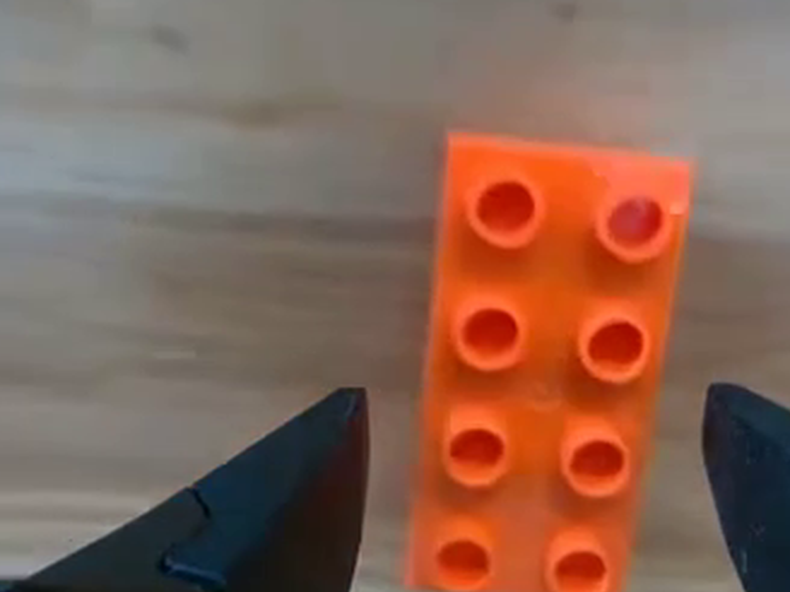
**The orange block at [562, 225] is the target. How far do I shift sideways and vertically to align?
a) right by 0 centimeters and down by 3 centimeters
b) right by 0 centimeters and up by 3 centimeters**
b) right by 0 centimeters and up by 3 centimeters

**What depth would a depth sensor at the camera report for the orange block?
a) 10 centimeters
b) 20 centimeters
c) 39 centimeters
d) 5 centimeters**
a) 10 centimeters

